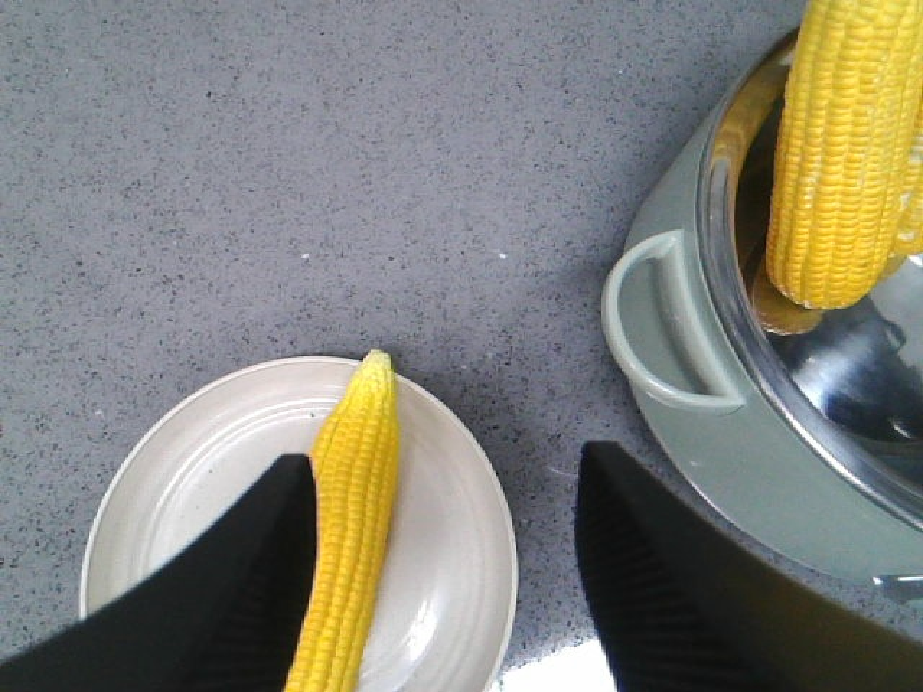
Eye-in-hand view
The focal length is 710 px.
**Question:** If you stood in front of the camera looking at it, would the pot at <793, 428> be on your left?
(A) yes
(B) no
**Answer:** (A) yes

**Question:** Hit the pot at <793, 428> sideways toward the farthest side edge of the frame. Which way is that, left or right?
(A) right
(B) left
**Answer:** (B) left

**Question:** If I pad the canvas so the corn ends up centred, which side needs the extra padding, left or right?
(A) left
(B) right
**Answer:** (B) right

